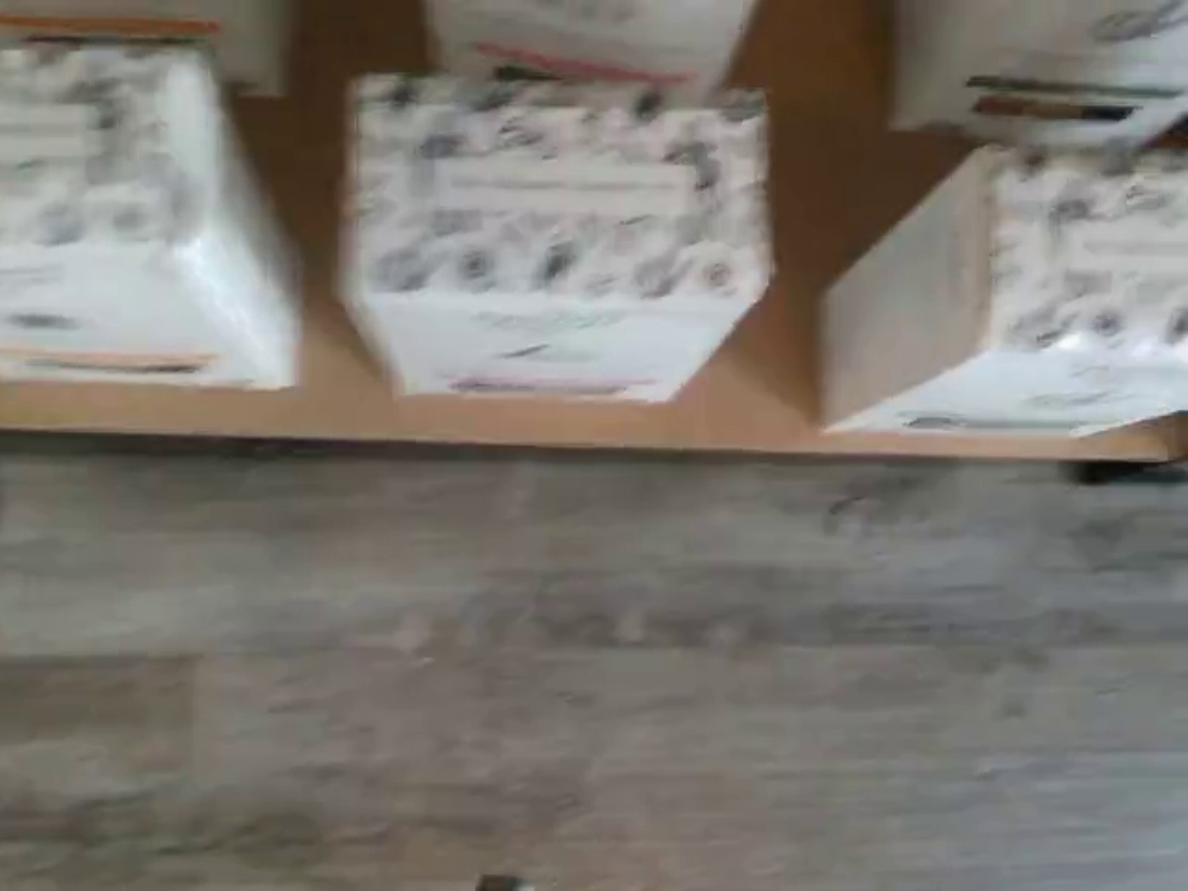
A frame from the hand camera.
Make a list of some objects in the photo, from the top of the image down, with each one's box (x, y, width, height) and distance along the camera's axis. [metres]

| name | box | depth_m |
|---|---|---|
| white patterned box | [895, 0, 293, 147] | 0.465 |
| white patterned box | [0, 46, 299, 342] | 0.314 |
| white patterned box | [345, 76, 425, 325] | 0.326 |
| white patterned box | [826, 148, 362, 288] | 0.333 |

